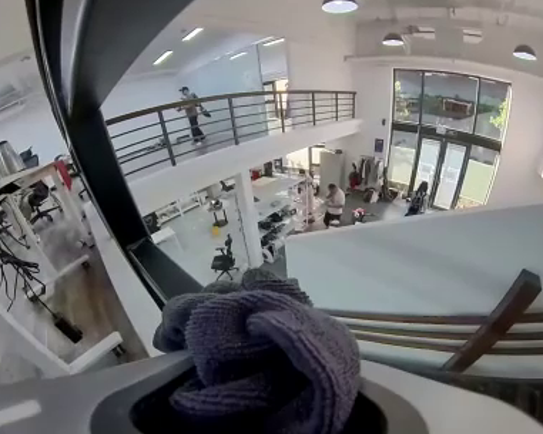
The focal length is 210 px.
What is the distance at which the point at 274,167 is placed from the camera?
9.422 m

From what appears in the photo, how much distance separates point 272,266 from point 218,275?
1314mm

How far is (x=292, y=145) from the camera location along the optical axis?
4.347 meters

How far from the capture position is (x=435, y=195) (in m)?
5.747

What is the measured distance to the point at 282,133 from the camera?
4115mm

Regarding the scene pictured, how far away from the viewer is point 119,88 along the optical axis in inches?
200.44

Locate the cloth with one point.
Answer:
[265,356]

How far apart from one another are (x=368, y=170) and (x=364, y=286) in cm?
581.3

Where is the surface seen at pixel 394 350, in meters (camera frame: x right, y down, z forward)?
(1.202, 1.238, 1.668)

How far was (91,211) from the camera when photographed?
192.1 cm

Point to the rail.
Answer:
(161, 113)

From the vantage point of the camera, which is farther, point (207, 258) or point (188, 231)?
point (188, 231)

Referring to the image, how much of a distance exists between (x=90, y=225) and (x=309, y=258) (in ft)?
6.971

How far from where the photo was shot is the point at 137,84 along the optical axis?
5.451 meters

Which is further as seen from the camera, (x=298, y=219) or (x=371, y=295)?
(x=298, y=219)

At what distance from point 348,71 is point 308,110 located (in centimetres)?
214.9

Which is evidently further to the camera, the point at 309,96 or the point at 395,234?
the point at 309,96

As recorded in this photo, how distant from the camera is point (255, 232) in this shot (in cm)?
430.6

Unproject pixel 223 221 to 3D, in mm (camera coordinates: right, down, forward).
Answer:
(-1579, 121, 6932)
